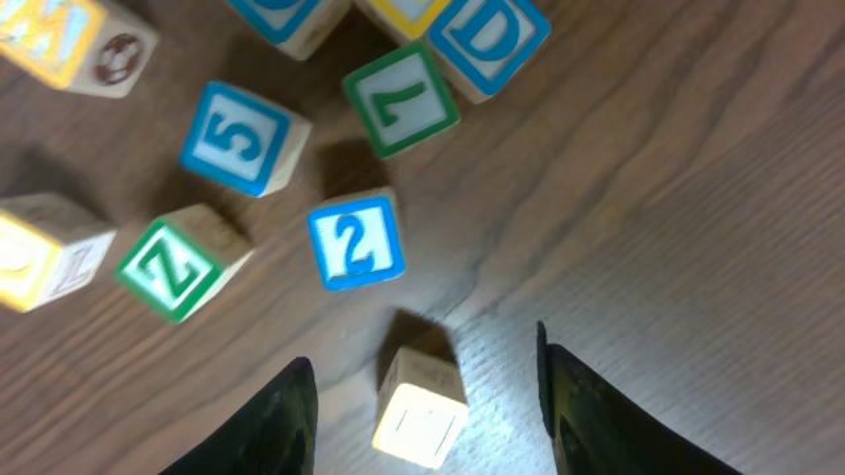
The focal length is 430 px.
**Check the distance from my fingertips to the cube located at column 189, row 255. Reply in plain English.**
roughly 10.2 cm

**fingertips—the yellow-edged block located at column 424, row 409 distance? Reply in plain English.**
About 7.8 cm.

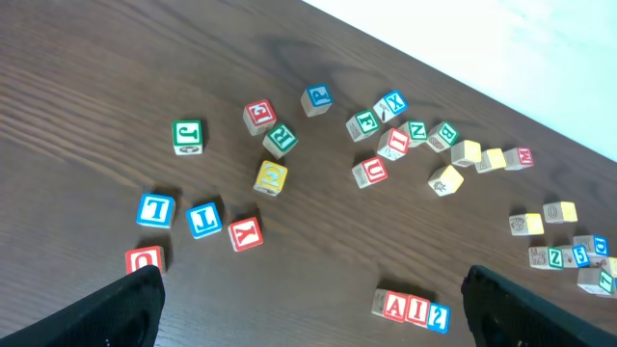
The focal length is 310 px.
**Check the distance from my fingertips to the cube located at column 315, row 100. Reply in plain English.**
roughly 33.2 cm

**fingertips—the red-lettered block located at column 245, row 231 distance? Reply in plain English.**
About 25.2 cm.

